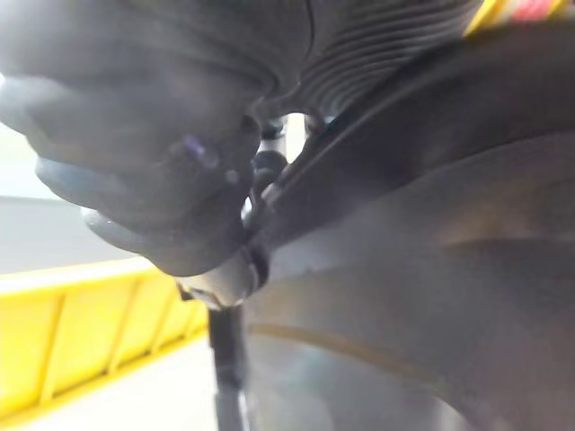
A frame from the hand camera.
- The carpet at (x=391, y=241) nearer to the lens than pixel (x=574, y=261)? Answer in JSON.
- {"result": null}
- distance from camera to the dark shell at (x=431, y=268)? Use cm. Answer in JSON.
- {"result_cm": 10.6}
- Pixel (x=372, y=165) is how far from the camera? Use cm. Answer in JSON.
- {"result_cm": 8.7}
